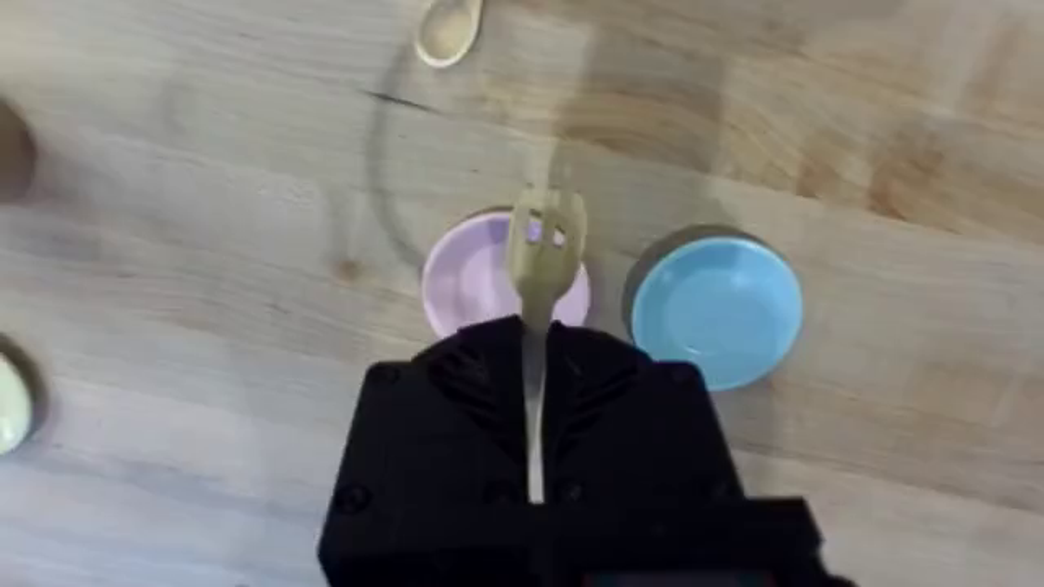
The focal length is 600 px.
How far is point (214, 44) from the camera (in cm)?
25.8
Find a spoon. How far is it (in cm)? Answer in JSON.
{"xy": [447, 31], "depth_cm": 24.9}
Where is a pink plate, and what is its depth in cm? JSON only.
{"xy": [468, 294], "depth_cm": 28.7}
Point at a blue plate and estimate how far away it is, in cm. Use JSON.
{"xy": [715, 315], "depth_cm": 28.6}
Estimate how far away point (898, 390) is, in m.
0.303
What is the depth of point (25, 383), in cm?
31.0
